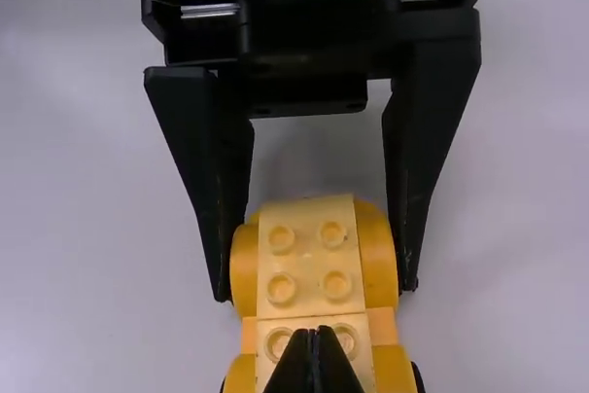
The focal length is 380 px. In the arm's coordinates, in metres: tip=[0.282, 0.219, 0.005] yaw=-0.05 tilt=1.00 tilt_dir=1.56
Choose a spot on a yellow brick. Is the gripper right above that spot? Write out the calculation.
Yellow brick: pixel (312, 284)
Where the gripper would land: (325, 376)
Offset right in the image ≈ -0.002 m
Offset up in the image ≈ 0.022 m
Image right, in the arm's axes = (cos(yaw), sin(yaw)) = (cos(-0.05), sin(-0.05)) = (0.999, -0.050)
Image up, in the arm's axes = (-sin(yaw), cos(yaw)) = (0.050, 0.999)
Move = offset right × image right + offset up × image up = -0.002 × (0.999, -0.050) + 0.022 × (0.050, 0.999) = (-0.001, 0.022) m
New position = tip + move = (0.282, 0.219) + (-0.001, 0.022) = (0.281, 0.241) m
Length of the move = √((-0.001)² + 0.022²) = 0.022 m
Lined up (within 0.02 m)? 0.022 ≥ 0.02, so no
